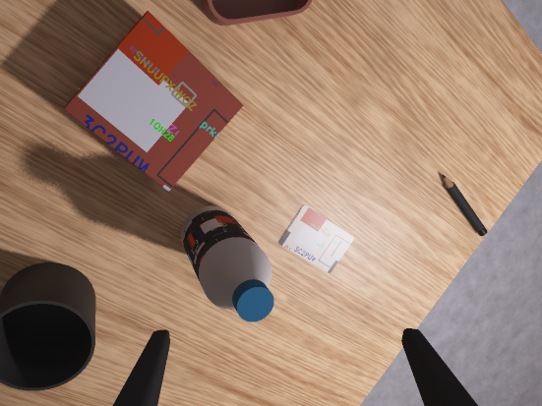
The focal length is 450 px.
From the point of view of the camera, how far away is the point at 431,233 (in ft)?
1.933

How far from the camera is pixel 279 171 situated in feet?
1.601

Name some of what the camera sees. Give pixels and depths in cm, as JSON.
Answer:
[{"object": "card", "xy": [316, 239], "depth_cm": 52.9}, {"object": "bottle", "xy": [228, 262], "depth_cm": 36.0}, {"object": "mug", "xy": [36, 330], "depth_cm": 44.0}, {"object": "marker", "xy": [464, 206], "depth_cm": 58.1}, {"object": "box", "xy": [154, 102], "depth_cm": 37.5}]

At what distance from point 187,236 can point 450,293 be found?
1.386m

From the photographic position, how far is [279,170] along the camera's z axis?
0.488m

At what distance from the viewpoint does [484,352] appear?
5.742 feet

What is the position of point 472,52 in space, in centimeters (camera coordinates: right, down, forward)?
(23.6, -17.6, 53.1)

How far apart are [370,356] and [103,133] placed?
1.506 feet

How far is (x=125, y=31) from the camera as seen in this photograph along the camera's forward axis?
1.302ft

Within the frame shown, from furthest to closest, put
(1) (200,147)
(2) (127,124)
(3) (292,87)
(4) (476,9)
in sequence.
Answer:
(4) (476,9) → (3) (292,87) → (1) (200,147) → (2) (127,124)

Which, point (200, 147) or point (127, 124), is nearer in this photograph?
point (127, 124)

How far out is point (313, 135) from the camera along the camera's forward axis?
0.490 metres

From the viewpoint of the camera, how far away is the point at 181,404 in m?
0.530

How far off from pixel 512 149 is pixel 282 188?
0.327 m

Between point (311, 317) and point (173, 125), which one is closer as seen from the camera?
point (173, 125)

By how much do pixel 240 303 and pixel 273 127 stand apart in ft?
0.687

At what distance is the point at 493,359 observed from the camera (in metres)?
1.782

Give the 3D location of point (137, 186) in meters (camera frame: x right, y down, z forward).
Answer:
(-0.133, -0.017, 0.439)
